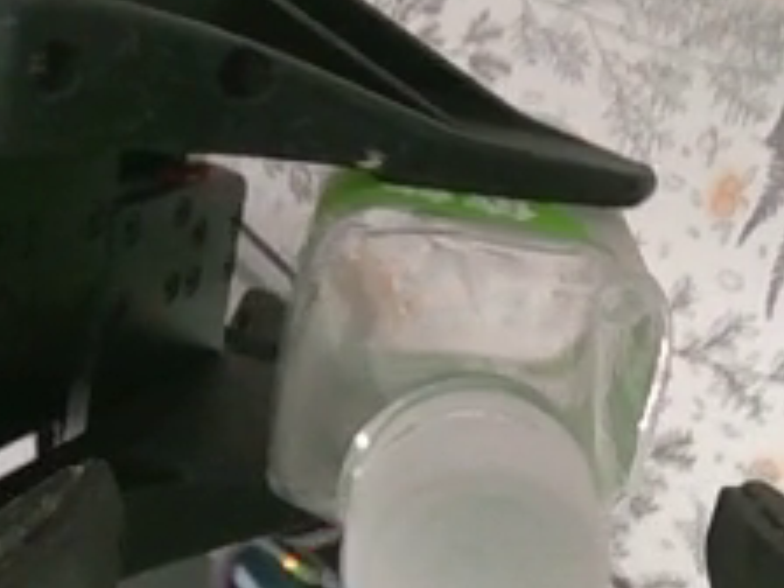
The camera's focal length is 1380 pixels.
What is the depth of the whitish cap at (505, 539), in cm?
16.4
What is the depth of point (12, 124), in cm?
18.1
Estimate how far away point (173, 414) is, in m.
0.25
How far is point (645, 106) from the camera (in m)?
0.50
